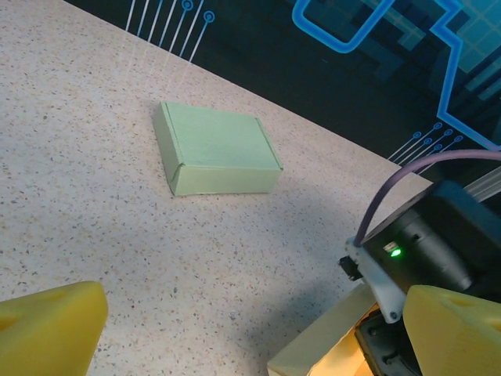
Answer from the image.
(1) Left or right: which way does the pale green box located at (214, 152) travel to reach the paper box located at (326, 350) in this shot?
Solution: right
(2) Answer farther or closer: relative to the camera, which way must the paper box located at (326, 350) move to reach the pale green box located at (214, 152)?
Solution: farther
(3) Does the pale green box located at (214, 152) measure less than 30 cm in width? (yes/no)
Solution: Yes
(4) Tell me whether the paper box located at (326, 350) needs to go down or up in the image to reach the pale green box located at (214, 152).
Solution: up
